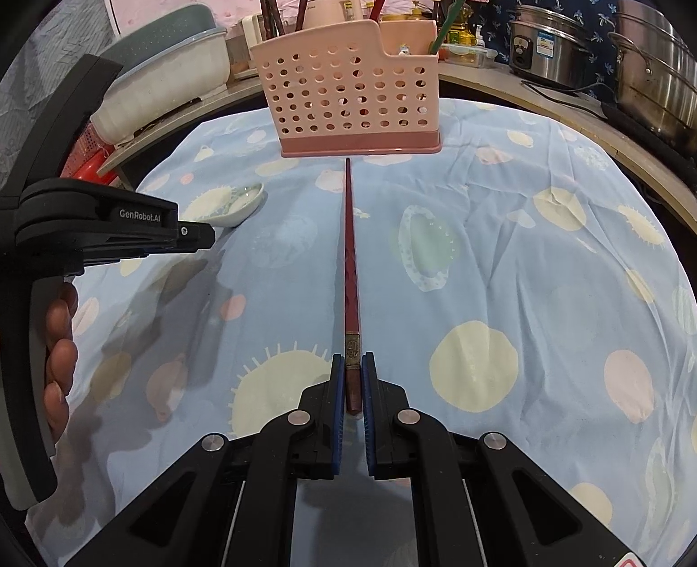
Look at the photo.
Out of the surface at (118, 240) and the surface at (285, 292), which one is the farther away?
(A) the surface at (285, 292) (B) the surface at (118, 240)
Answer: A
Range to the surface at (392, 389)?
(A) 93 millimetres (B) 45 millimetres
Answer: A
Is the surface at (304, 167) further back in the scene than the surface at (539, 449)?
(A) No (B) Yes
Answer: B
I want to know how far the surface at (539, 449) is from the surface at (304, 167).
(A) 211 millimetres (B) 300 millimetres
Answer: B
